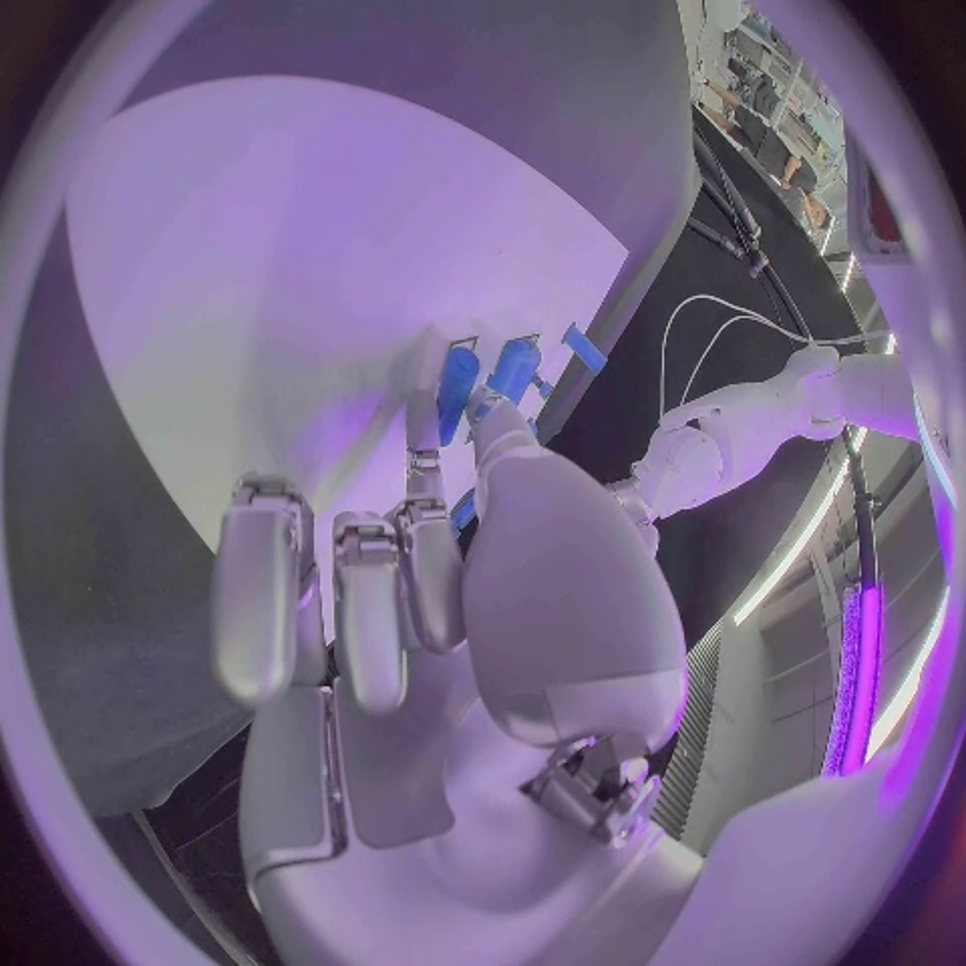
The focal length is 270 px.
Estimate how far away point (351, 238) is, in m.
0.062
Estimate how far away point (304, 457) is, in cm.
10.3
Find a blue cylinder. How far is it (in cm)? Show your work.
Location: (518, 363)
Opposite edges: (499, 360), (531, 377)
Apparent size = √((531 - 499)² + (377 - 360)²) = 36 px
True size ≈ 2.0 cm
Depth = focal length · true size / apparent size = 270 · 2.0 / 36 = 15.0 cm
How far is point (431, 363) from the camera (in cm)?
12.9
